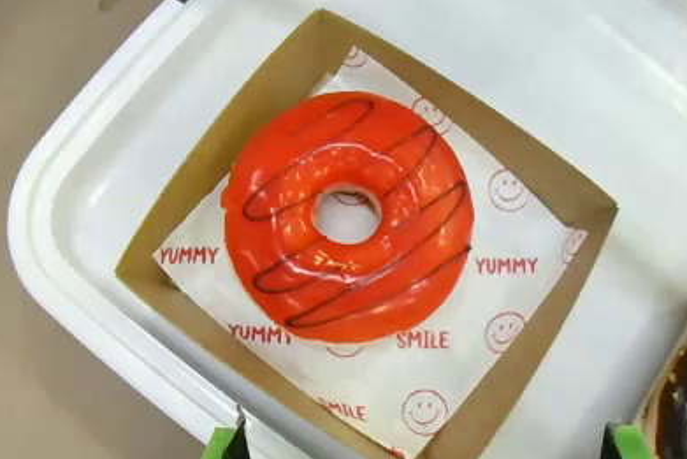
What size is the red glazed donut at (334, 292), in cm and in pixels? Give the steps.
True size ≈ 8.8 cm
Edges: (230, 257), (465, 178)
Size in pixels = √((465 − 230)² + (257 − 178)²) = 248 px
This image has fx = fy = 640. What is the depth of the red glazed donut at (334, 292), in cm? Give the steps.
Depth = focal length × true size ÷ size in pixels = 640 × 8.8 ÷ 248 = 22.7 cm
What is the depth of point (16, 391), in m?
0.226
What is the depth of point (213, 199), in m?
0.234
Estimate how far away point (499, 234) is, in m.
0.259
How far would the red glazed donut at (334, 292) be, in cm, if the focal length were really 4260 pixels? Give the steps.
Depth = focal length × true size ÷ size in pixels = 4260 × 8.8 ÷ 248 = 151.2 cm
